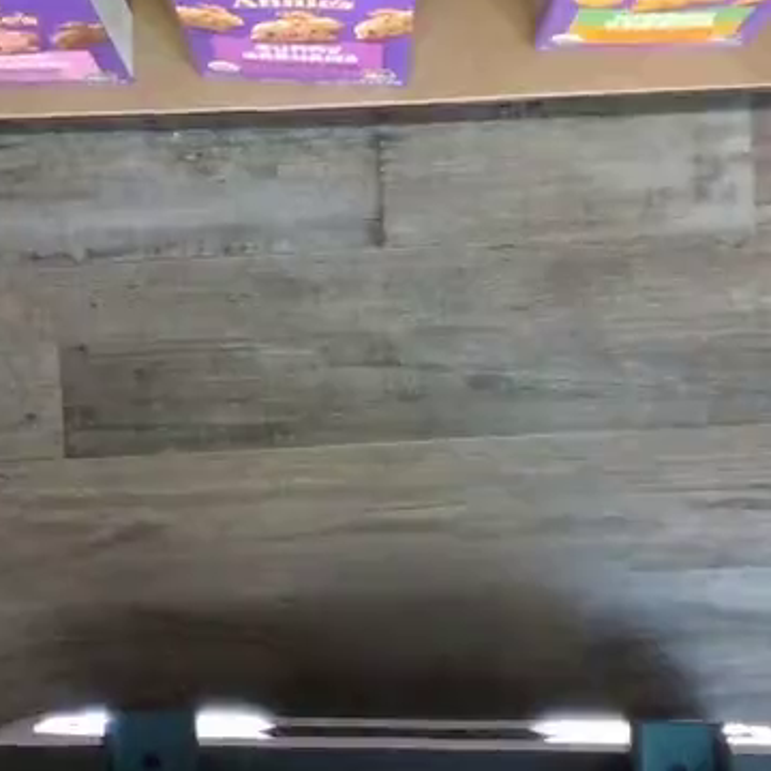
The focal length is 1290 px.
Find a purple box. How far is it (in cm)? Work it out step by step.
Position in the image: (275, 5)
Opposite edges: (176, 8), (414, 8)
Span in the image = 414 - 176 = 238 px
True span ~ 13.6 cm
Distance = focal length * true span / span in the image = 1290 * 13.6 / 238 = 73.7 cm
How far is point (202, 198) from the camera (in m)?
0.939
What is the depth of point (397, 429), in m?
0.926
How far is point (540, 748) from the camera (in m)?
0.589
